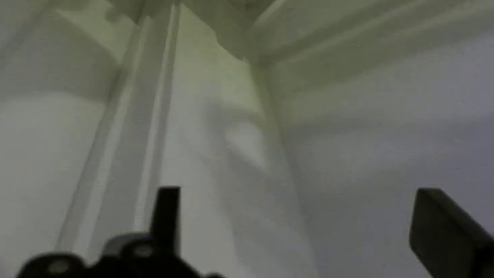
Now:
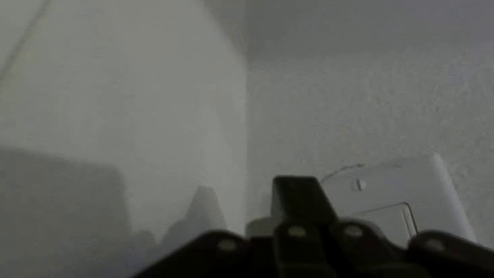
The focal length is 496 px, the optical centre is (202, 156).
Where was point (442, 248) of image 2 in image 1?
on the gripper
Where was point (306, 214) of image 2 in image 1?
on the gripper
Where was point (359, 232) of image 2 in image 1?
on the gripper
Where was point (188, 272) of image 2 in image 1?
on the gripper
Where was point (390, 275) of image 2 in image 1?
on the gripper
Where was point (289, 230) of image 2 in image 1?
on the gripper
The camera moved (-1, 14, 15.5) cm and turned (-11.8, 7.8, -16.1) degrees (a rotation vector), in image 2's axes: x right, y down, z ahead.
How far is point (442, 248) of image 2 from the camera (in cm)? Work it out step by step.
Same point in image 1: it moves with the camera, so can't triangulate
Depth ≈ 11.8 cm
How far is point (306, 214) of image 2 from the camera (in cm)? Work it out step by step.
Same point in image 1: it moves with the camera, so can't triangulate
Depth ≈ 13.8 cm
